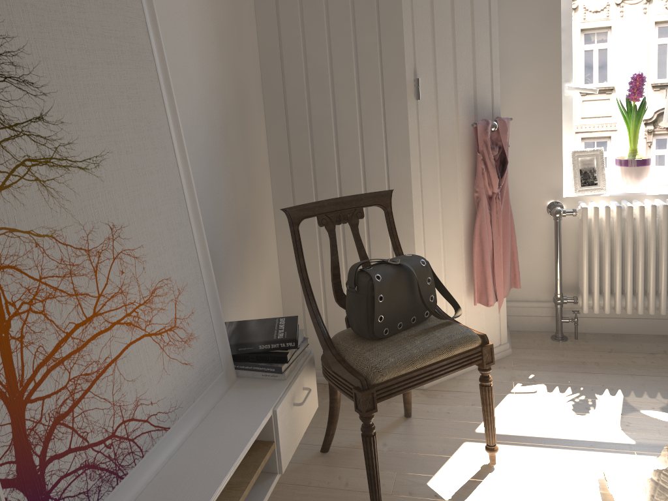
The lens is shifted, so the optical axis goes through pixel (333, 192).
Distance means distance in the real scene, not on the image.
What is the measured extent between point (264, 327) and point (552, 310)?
5.67ft

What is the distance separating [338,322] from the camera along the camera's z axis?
2526 millimetres

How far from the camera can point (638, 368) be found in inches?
98.3

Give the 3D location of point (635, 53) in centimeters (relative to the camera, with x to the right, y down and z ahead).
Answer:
(150, -69, 286)

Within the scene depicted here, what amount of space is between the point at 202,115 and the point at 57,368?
3.35 ft

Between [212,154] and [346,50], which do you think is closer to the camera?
[212,154]

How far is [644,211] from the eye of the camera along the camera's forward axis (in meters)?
2.59

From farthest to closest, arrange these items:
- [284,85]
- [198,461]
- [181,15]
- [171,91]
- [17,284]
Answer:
[284,85], [181,15], [171,91], [198,461], [17,284]

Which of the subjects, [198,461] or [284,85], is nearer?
[198,461]

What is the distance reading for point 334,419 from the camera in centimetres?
202

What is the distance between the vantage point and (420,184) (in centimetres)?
237

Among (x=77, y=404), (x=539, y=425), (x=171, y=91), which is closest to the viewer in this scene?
(x=77, y=404)

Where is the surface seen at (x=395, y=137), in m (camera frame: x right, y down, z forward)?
(0.25, -0.22, 2.32)

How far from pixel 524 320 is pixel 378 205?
1282mm

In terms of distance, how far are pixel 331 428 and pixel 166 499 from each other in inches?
35.8

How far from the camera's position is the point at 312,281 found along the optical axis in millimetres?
2523

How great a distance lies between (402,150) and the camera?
2.33 metres

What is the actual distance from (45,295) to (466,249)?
184cm

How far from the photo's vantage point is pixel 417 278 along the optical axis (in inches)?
74.9

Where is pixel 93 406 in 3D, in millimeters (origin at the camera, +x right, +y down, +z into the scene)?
(-482, 428, 1154)

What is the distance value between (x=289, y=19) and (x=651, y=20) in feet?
5.91

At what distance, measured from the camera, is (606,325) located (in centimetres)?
286

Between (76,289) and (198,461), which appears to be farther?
(198,461)
